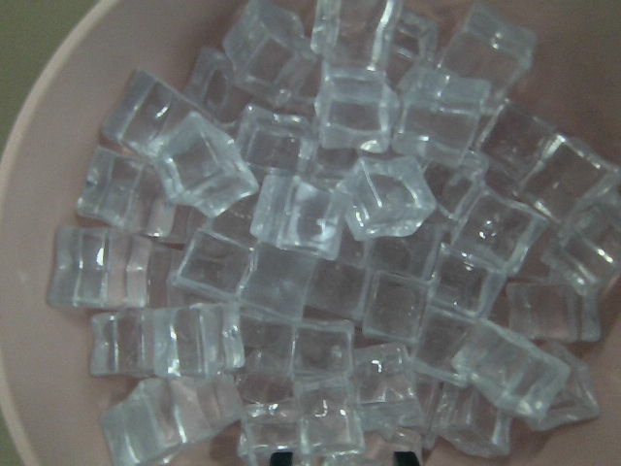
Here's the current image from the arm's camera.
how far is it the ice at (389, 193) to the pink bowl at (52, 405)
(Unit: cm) Roughly 12 cm in a straight line.
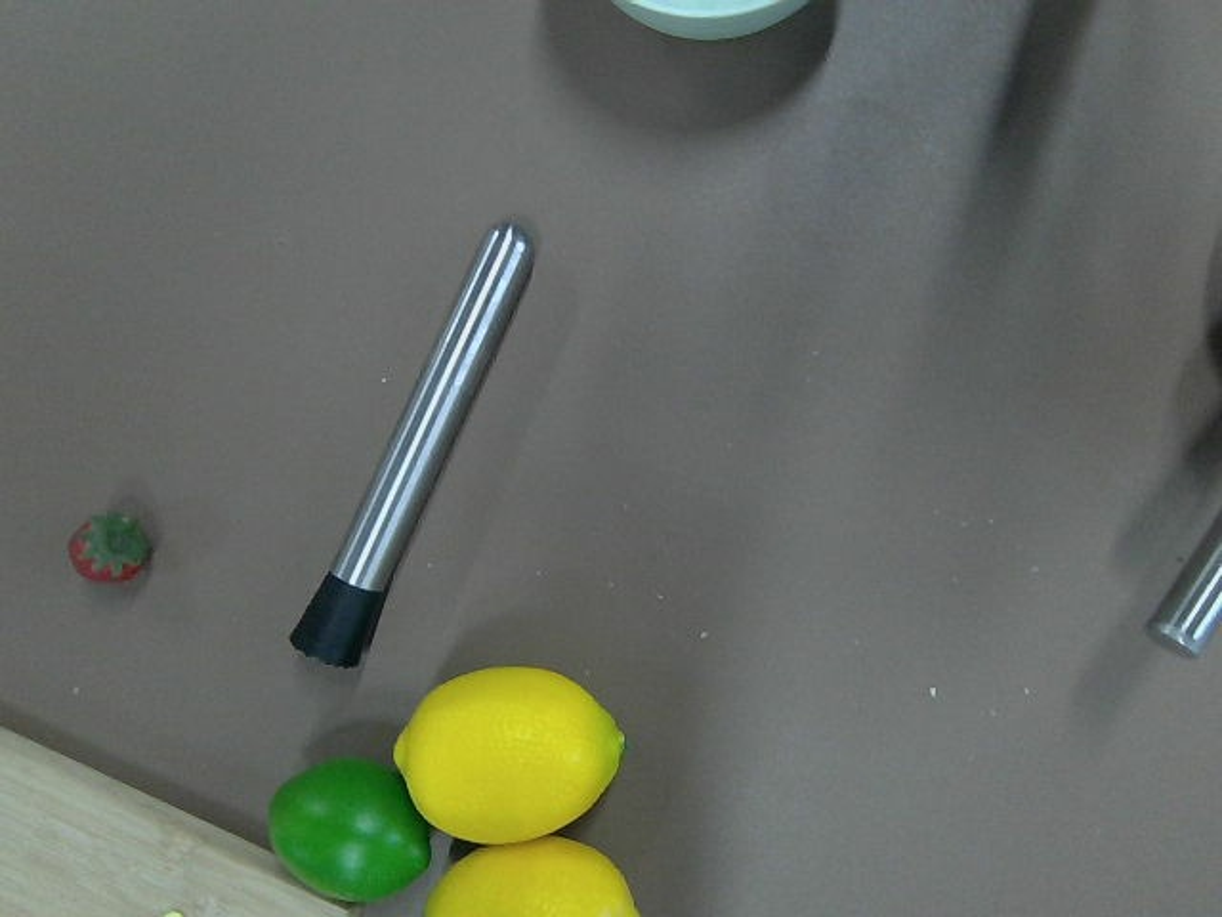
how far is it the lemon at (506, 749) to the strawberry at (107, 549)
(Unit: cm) Roughly 21 cm in a straight line.
